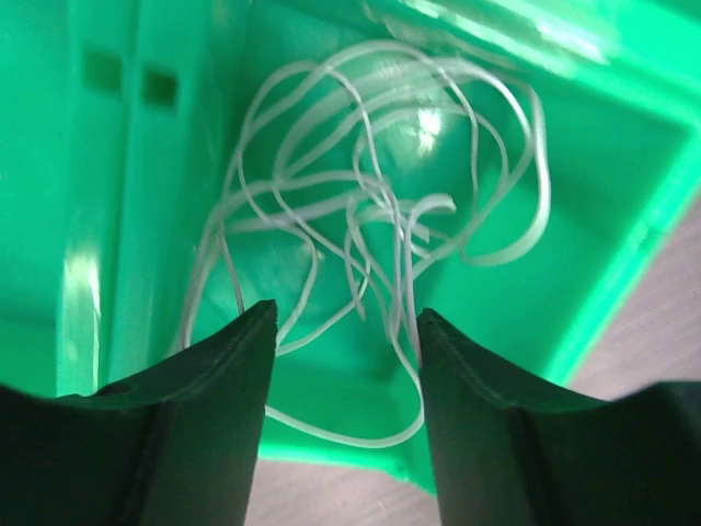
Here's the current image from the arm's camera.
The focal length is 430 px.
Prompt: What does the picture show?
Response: A black two-fingered gripper is over a green plastic container holding a tangle of thin white strands.

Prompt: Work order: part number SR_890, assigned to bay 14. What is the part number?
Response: SR_890

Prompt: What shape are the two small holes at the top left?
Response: They are roughly rectangular.

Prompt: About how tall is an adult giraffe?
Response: An adult giraffe is about 4.5 to 5.5 metres tall.

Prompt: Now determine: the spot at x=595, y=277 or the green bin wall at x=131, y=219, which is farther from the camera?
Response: the spot at x=595, y=277

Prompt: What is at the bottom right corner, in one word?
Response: Gripper

